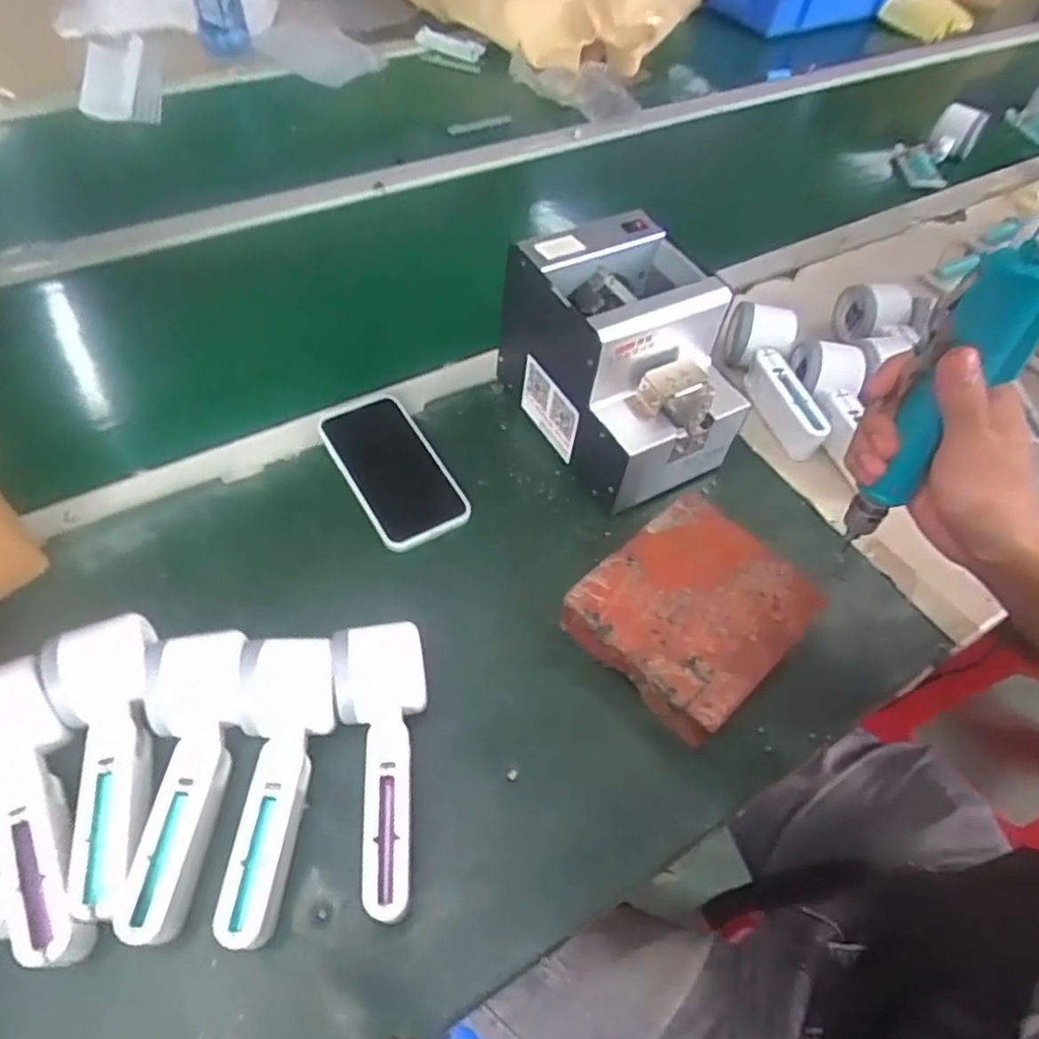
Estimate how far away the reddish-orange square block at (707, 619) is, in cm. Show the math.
Edges: (791, 562), (651, 711)
Actual size ≈ 14.7 cm
Apparent size = √((791 - 651)² + (711 - 562)²) = 204 px
Focal length ≈ 700 px
Depth = focal length · actual size / apparent size = 700 · 14.7 / 204 = 50.4 cm
